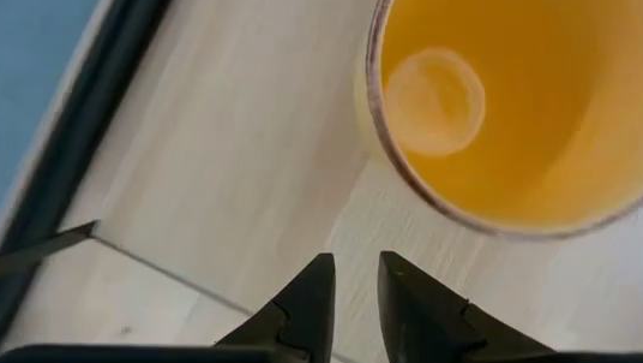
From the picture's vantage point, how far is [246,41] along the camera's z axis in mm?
197

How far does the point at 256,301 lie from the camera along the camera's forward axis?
210 mm

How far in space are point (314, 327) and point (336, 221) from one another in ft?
0.475

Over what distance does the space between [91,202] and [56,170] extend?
1.08 inches

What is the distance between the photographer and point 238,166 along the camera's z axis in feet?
0.666

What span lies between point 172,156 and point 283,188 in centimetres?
6.0

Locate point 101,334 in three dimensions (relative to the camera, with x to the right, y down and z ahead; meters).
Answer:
(-0.149, 0.104, 0.254)

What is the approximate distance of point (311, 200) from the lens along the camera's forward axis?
205mm

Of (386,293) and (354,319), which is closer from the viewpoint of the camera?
(386,293)

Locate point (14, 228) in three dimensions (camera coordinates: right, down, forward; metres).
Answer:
(-0.189, 0.029, 0.233)

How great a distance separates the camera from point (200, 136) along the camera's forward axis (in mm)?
201

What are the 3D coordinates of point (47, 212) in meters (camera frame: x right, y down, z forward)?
(-0.169, 0.019, 0.234)

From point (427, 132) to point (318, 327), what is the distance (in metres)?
0.156

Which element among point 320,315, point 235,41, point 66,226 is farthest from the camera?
point 66,226

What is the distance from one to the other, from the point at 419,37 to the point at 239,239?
136 mm

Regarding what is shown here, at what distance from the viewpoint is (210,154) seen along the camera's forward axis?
0.663 feet

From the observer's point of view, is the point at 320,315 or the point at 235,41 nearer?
the point at 320,315

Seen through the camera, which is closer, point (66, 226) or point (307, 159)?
point (307, 159)

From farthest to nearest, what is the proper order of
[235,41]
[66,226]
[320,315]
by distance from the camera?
1. [66,226]
2. [235,41]
3. [320,315]

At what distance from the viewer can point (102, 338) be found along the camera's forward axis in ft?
0.836

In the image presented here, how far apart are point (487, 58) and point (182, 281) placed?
194 mm

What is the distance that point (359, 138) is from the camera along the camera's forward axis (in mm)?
203

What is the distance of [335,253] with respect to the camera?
208mm
